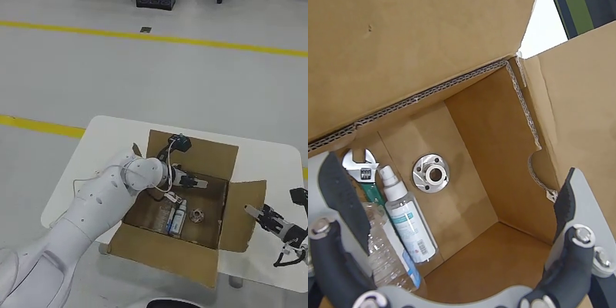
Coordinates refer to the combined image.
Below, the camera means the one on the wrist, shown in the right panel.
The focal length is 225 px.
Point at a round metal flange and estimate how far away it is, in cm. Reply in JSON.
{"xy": [430, 174], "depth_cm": 31.7}
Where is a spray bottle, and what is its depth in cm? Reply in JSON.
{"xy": [404, 214], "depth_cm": 28.2}
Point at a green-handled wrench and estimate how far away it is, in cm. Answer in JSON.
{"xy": [360, 171], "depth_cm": 27.4}
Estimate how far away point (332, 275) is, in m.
0.068
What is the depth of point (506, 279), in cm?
26.7
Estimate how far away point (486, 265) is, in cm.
29.8
